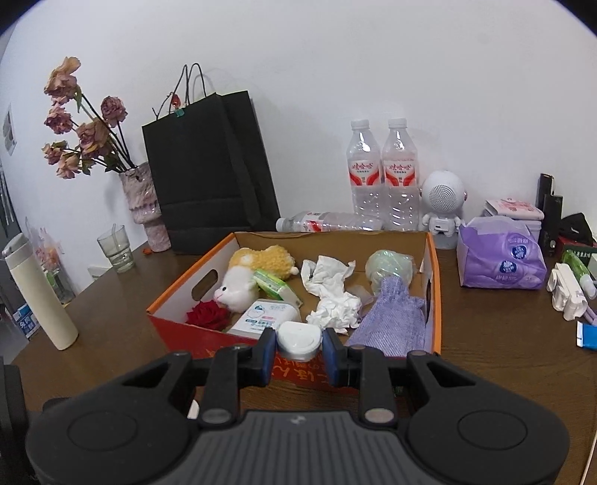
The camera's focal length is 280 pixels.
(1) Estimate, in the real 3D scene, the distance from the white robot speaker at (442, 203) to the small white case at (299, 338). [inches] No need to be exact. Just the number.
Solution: 15
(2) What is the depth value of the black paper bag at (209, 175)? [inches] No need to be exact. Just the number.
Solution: 19
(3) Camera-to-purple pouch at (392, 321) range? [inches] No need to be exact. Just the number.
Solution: 11
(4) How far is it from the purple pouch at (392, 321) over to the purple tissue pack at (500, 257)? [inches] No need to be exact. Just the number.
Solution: 8
